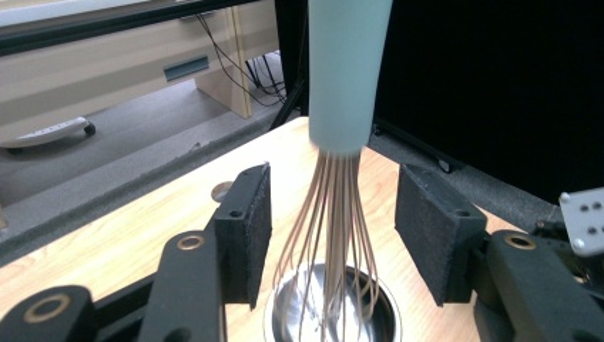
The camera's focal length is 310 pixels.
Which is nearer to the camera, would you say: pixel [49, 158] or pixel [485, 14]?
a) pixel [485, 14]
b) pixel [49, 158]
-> a) pixel [485, 14]
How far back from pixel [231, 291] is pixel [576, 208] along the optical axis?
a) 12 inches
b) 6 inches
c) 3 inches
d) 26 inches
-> b) 6 inches
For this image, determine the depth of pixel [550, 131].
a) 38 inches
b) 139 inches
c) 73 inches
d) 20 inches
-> a) 38 inches
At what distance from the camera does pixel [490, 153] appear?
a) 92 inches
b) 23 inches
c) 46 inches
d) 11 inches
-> c) 46 inches
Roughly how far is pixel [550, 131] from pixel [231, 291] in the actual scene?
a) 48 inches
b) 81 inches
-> a) 48 inches
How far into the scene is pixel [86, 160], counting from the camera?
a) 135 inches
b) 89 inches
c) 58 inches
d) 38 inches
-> c) 58 inches
